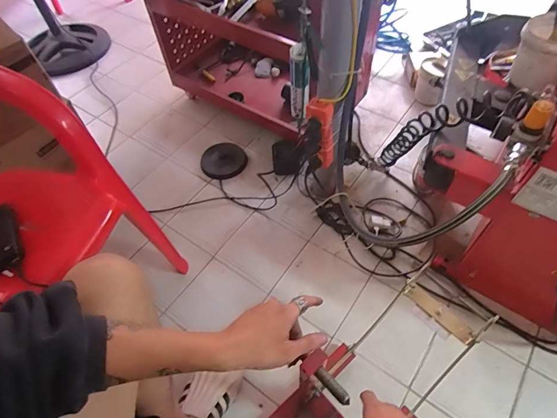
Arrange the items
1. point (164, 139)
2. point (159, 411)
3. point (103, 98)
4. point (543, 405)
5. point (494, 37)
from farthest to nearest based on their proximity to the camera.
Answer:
point (103, 98) → point (164, 139) → point (494, 37) → point (543, 405) → point (159, 411)

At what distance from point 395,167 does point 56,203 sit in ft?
3.291

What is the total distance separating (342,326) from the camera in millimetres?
940

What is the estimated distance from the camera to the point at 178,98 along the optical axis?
64.12 inches

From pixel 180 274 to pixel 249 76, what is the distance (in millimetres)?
944

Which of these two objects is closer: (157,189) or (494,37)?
(494,37)

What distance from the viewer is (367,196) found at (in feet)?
3.990

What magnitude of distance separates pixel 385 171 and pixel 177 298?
0.791 m

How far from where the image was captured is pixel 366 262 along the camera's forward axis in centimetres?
104.3

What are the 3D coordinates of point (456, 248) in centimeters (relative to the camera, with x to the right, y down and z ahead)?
(50.0, 11.0, 102.2)

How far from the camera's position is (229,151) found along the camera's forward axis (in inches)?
53.17

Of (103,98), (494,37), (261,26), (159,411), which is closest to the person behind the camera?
(159,411)

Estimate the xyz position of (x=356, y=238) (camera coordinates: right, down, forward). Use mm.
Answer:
(229, 88, 1072)

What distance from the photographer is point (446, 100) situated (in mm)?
926

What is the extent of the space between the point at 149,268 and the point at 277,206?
43.8 centimetres

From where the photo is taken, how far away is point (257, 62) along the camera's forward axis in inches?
63.65

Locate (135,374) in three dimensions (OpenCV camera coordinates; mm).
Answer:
(-163, 188, 415)

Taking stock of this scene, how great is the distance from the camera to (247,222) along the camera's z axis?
1.175m

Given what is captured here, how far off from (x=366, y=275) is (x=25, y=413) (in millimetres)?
832

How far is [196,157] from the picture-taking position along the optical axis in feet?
4.493

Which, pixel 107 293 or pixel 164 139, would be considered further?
pixel 164 139

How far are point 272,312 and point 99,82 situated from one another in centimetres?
178.3

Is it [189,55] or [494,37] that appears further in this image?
[189,55]
